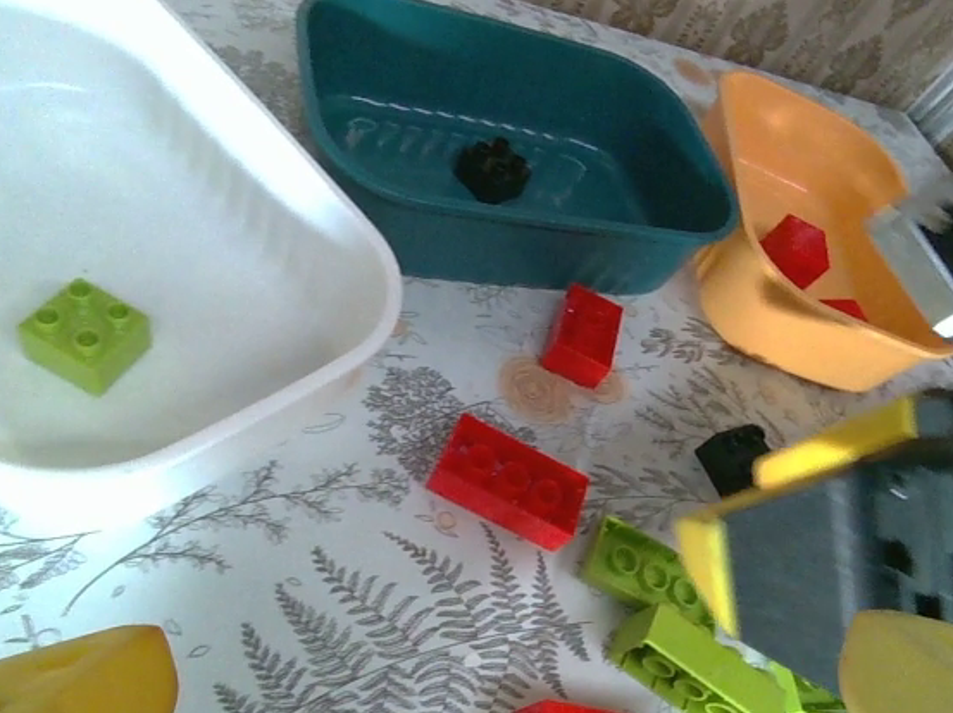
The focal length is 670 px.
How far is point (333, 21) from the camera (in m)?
0.355
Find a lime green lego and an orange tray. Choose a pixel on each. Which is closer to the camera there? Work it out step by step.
Lime green lego: at (83, 336), depth ≈ 24.4 cm
Orange tray: at (791, 155), depth ≈ 54.2 cm
Depths: 24.4 < 54.2
Answer: lime green lego
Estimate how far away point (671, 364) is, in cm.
39.3
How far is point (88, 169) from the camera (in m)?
0.308
